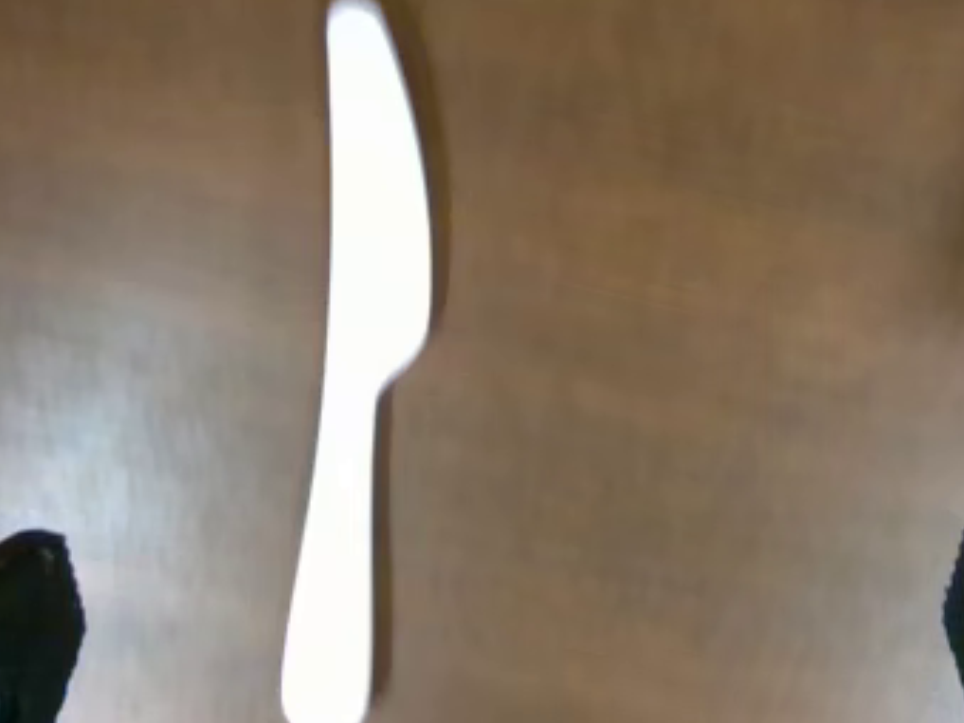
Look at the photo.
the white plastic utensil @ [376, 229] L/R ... Left
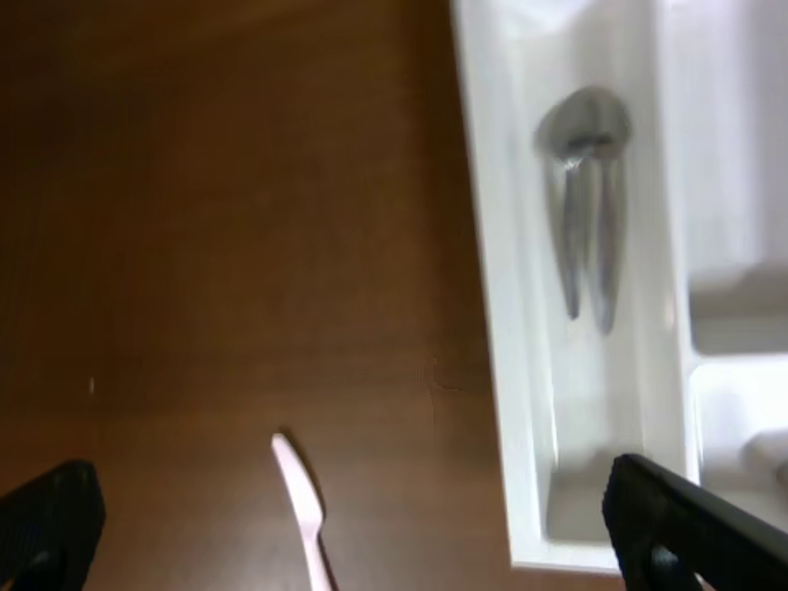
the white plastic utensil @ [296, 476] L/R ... Left
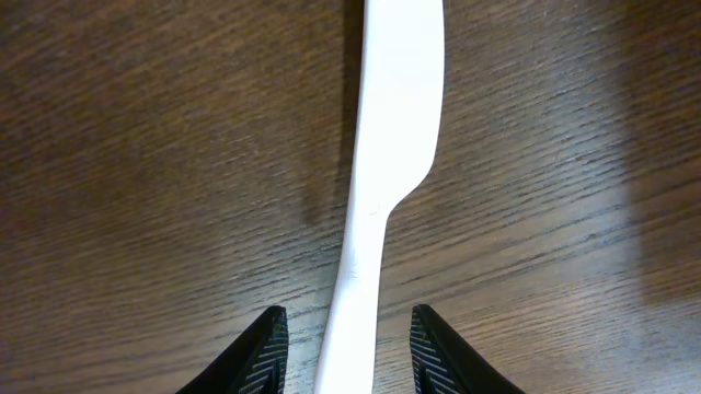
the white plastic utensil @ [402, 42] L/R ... Right
